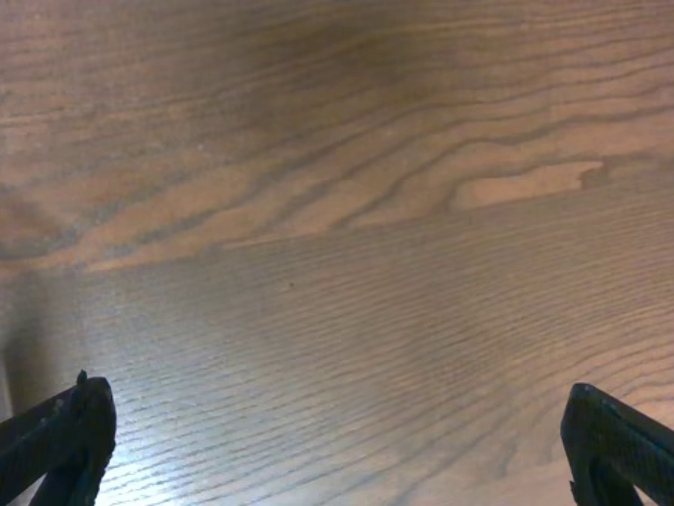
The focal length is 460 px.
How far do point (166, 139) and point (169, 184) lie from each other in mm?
26

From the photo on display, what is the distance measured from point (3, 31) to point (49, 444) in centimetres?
26.3

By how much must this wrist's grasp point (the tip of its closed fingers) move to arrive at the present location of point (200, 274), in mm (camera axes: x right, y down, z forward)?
(-79, -22, 168)

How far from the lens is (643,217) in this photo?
1.080 feet

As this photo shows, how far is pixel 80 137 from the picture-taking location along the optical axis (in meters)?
0.251

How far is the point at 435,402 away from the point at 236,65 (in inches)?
9.54

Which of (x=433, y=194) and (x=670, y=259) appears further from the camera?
(x=670, y=259)

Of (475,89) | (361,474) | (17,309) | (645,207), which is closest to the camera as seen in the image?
(17,309)

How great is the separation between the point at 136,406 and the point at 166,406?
0.052 ft

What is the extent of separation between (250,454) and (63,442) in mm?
207

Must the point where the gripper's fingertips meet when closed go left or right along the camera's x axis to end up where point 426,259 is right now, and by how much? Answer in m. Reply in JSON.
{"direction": "right", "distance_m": 0.057}

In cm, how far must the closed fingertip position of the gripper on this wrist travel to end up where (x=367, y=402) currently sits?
19.8

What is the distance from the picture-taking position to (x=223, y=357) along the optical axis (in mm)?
265

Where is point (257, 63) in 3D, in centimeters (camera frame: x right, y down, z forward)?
(-4.8, -11.3, 27.2)

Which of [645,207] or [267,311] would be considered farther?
[645,207]

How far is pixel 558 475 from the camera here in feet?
1.018

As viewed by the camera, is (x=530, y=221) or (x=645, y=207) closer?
(x=530, y=221)

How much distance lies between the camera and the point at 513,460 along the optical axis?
11.94 inches

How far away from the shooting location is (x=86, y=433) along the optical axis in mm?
85

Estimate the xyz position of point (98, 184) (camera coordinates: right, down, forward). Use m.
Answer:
(-0.133, -0.038, 0.252)

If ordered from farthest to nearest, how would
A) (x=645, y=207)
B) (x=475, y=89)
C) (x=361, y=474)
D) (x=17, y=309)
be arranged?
1. (x=645, y=207)
2. (x=475, y=89)
3. (x=361, y=474)
4. (x=17, y=309)

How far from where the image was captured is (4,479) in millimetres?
66

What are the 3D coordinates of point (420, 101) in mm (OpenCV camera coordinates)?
(54, -98, 294)

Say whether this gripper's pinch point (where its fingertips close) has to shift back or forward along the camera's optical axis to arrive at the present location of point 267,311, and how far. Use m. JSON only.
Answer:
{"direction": "forward", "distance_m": 0.176}

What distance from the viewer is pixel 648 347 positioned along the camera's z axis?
12.91 inches

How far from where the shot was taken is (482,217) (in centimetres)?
30.2

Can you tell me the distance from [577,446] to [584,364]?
0.856ft
